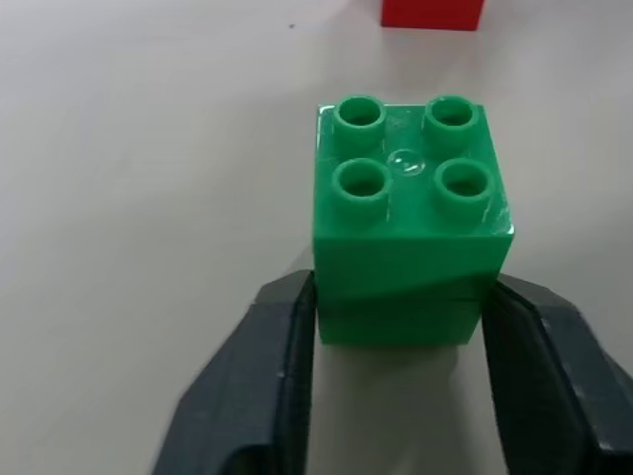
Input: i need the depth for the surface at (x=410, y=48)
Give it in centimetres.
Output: 16.2 centimetres
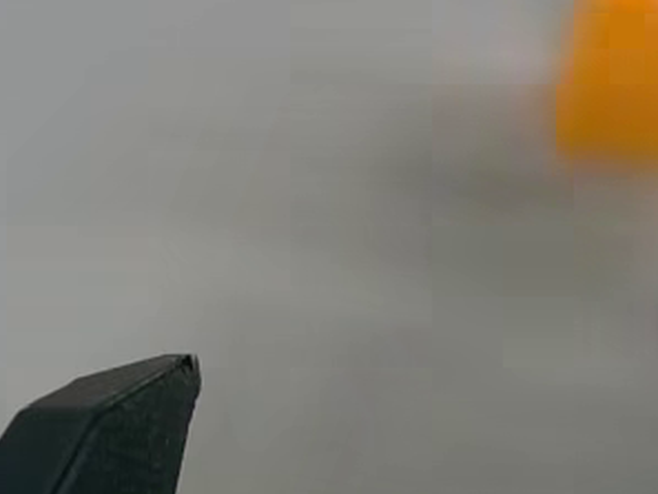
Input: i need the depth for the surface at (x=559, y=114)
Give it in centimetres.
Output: 18.9 centimetres
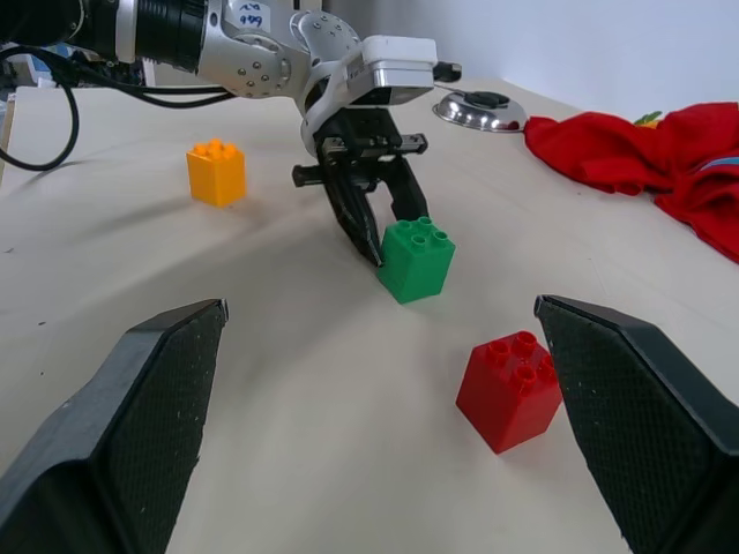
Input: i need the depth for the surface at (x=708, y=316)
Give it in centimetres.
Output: 29.7 centimetres
